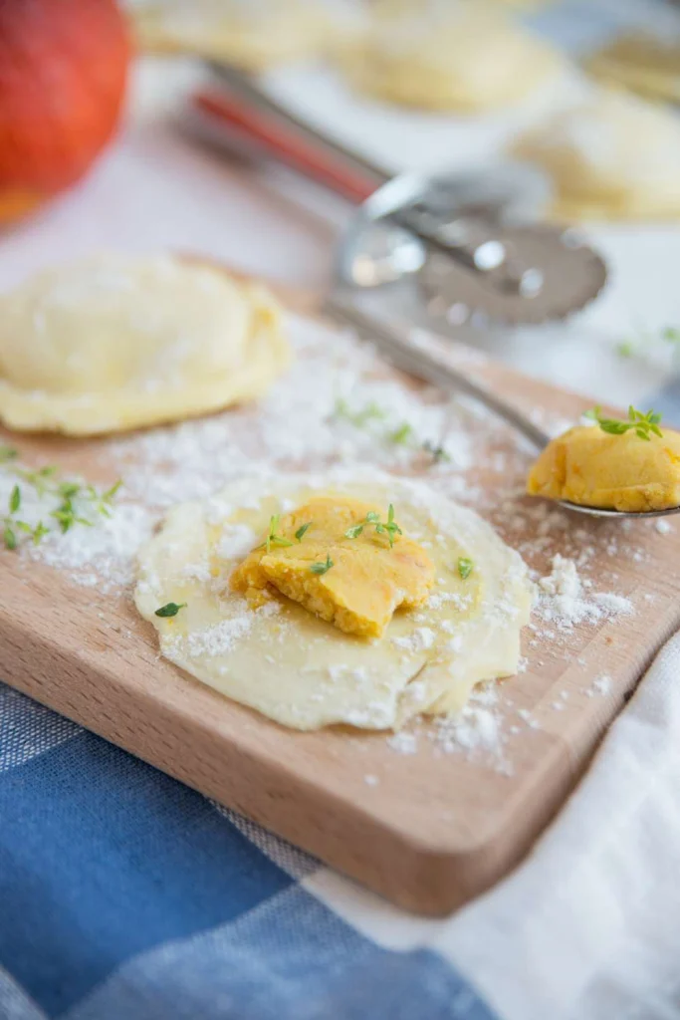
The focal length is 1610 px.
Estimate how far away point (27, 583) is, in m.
0.38
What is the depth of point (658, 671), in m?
0.36
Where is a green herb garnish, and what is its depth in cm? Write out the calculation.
Location: (628, 423)
Opposite edges: (583, 416), (660, 428)
Size in the image = sqrt((660 - 583)^2 + (428 - 416)^2) = 78 px
Actual size ≈ 1.8 cm
Depth = focal length * actual size / size in the image = 1610 * 1.8 / 78 = 37.2 cm
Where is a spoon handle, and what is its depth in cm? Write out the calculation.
Location: (426, 365)
Opposite edges: (327, 299), (549, 439)
Size in the image = sqrt((549 - 327)^2 + (439 - 299)^2) = 262 px
Actual size ≈ 7.3 cm
Depth = focal length * actual size / size in the image = 1610 * 7.3 / 262 = 44.9 cm
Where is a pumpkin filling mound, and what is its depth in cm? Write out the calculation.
Location: (339, 565)
Opposite edges: (249, 555), (432, 578)
Size in the image = sqrt((432 - 249)^2 + (578 - 555)^2) = 184 px
Actual size ≈ 4.1 cm
Depth = focal length * actual size / size in the image = 1610 * 4.1 / 184 = 35.9 cm
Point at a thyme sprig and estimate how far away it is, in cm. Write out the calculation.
Location: (392, 433)
Opposite edges: (336, 402), (450, 458)
Size in the image = sqrt((450 - 336)^2 + (458 - 402)^2) = 127 px
Actual size ≈ 3.3 cm
Depth = focal length * actual size / size in the image = 1610 * 3.3 / 127 = 41.8 cm
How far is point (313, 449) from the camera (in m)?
0.42
